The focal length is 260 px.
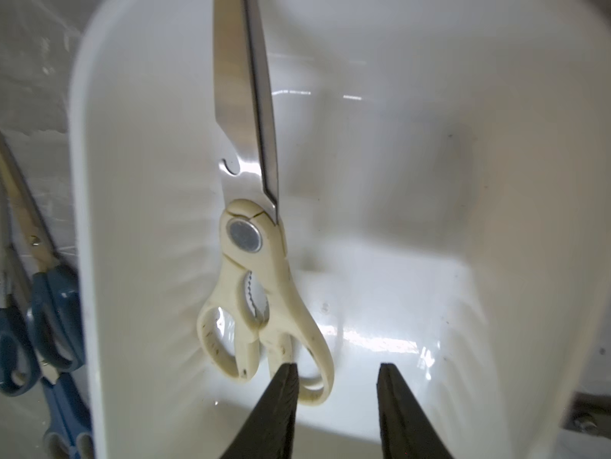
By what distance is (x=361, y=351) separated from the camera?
154 millimetres

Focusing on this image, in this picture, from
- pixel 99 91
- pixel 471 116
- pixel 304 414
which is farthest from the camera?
pixel 304 414

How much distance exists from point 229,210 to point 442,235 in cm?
10.5

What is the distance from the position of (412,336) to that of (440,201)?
73 millimetres

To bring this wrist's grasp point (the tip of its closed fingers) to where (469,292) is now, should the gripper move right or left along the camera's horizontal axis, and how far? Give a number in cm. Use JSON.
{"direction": "right", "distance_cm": 7.8}

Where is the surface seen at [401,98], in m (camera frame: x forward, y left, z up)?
(0.121, -0.047, 0.059)

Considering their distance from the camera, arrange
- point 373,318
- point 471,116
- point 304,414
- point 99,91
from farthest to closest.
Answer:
point 304,414 → point 373,318 → point 471,116 → point 99,91

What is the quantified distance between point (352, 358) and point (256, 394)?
7.6 cm

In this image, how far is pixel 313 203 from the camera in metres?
0.14

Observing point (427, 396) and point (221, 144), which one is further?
point (427, 396)

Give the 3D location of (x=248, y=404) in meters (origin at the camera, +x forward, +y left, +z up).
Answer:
(0.187, 0.040, -0.116)

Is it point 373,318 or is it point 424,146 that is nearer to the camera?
point 424,146

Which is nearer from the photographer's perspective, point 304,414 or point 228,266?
point 228,266

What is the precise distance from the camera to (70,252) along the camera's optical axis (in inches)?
7.97

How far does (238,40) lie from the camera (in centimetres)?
7.8

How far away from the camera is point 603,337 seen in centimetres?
11.7

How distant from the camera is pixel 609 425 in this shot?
118mm

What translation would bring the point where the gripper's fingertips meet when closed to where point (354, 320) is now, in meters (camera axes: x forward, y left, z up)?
(0.056, -0.019, 0.001)

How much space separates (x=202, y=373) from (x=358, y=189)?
15.9cm

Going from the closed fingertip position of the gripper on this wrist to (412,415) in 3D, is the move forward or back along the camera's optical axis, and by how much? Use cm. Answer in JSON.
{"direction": "back", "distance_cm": 2.9}

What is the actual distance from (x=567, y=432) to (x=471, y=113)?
0.17 metres

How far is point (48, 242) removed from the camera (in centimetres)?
20.6

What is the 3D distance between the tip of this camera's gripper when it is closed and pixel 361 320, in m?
0.06

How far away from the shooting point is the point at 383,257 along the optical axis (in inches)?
5.48

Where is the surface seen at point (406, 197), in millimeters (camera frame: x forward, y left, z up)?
(130, -53, 16)

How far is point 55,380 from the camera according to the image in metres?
0.23

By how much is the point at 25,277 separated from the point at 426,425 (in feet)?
0.94
